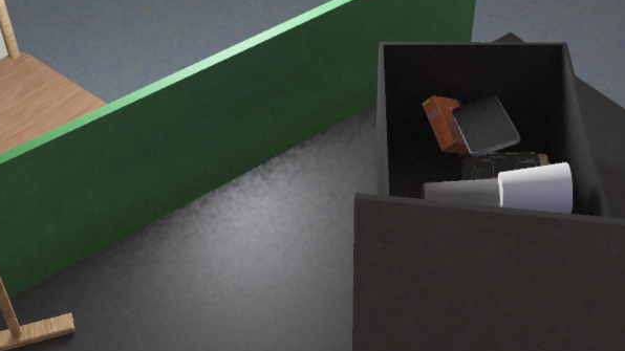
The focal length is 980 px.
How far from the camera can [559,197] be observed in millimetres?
1342

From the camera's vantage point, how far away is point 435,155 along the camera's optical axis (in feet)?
5.55

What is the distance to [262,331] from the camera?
4.745 feet

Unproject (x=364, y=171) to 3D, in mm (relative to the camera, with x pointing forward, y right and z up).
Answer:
(1673, 89, 7)

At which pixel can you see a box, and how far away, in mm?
(445, 124), 1533 mm

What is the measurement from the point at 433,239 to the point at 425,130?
0.76 metres

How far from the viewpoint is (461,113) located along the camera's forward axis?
153.8 cm

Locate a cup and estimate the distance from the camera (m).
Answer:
(538, 189), 1.347 m

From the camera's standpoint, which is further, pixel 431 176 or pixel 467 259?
pixel 431 176

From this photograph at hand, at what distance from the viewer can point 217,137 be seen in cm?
175.4

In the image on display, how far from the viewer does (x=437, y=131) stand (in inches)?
60.75

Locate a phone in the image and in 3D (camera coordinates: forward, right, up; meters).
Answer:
(485, 126), at (1.481, 0.262, 0.075)

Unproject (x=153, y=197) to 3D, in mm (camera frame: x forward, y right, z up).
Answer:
(1742, -281, -39)

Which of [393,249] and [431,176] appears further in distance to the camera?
[431,176]

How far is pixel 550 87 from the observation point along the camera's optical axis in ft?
5.31

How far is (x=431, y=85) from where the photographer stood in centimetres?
162.1

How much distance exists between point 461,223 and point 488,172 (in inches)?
25.53

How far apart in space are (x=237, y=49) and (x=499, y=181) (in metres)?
0.53

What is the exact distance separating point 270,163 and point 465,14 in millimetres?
586
